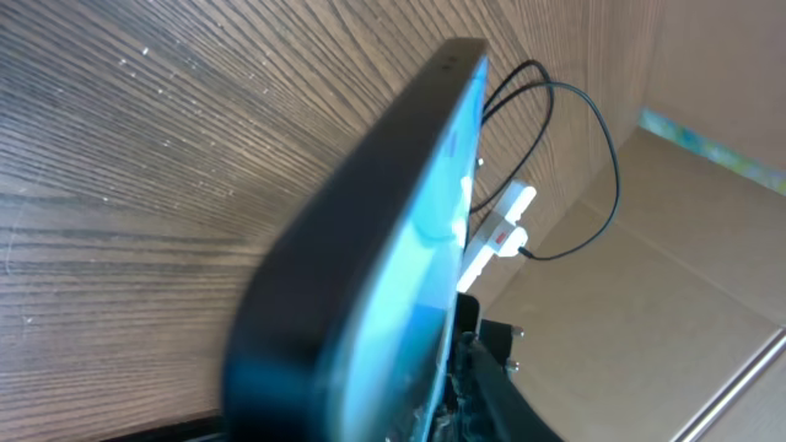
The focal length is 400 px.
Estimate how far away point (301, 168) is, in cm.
28.9
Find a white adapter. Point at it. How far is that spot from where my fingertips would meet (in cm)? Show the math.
Where the fingertips would meet: pixel (390, 362), depth ~ 9.5 cm
White adapter: pixel (500, 237), depth ~ 57.4 cm
Forward = object depth - fingertip depth = 57.4 - 9.5 = 47.9 cm
Right of the fingertips ~ 15.4 cm
Down from the fingertips ~ -1.1 cm
Distance = sqrt(forward**2 + right**2 + down**2) = sqrt(47.9**2 + 15.4**2 + (-1.1)**2) = 50.3 cm
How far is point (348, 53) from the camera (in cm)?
25.7
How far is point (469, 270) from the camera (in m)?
0.621
